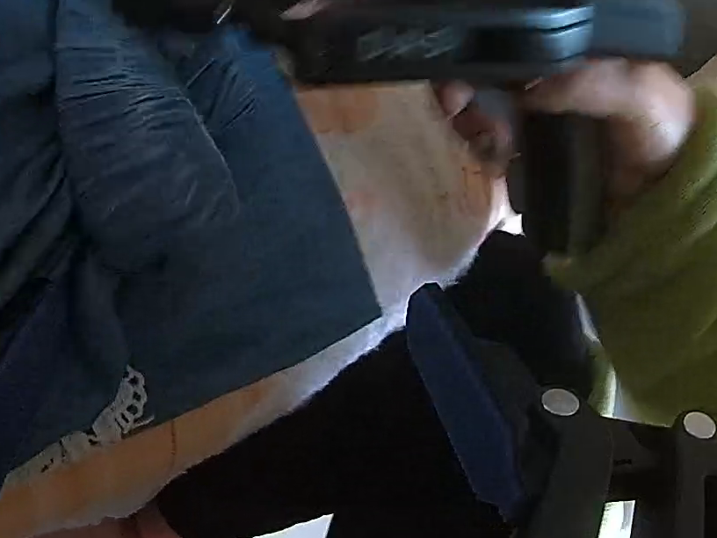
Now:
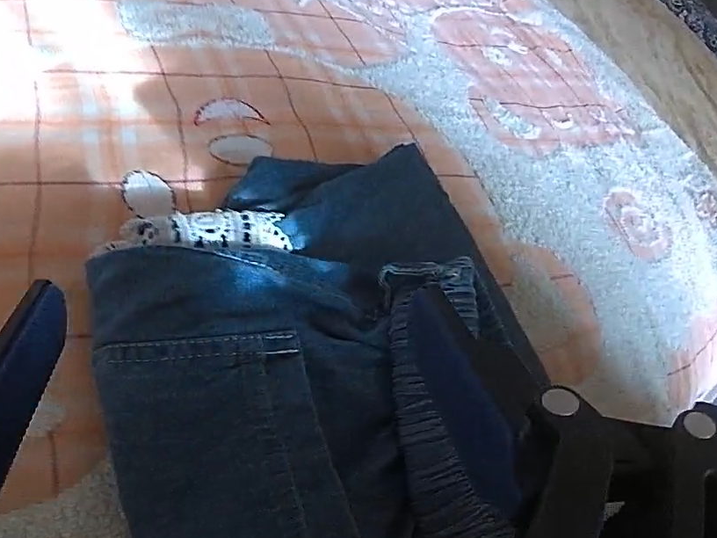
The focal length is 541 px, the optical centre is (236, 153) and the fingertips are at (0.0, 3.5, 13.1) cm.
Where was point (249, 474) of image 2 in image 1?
out of view
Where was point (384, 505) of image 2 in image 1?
[26, 138]
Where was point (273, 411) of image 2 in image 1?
out of view
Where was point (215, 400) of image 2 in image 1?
out of view
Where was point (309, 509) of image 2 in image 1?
out of view
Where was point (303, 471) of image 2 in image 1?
out of view
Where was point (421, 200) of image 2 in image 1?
out of view
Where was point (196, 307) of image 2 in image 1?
out of view
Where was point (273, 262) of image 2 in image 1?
out of view
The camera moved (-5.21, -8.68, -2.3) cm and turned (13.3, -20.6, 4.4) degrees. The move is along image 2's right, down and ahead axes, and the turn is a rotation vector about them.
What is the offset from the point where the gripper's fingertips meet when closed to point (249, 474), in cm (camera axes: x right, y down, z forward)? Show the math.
Match in image 1: out of view, so can't triangulate
Estimated depth ≈ 15.1 cm
Right of the camera ≈ 0.4 cm
Down from the camera ≈ 10.3 cm
Offset = (right, down, depth) − fingertips = (0.4, 10.3, 15.1) − (0.0, 3.5, 13.1) = (0.4, 6.8, 2.0) cm
If I closed now, would that point be between the fingertips? no
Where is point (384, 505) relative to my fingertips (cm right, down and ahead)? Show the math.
Match in image 1: (26, 138)
Lens distortion: too large to triangulate
Estimated depth ≈ 14.3 cm
Right of the camera ≈ 4.8 cm
Down from the camera ≈ 11.4 cm
Offset = (right, down, depth) − fingertips = (4.8, 11.4, 14.3) − (0.0, 3.5, 13.1) = (4.8, 7.9, 1.2) cm
If I closed now, would that point be between the fingertips? no
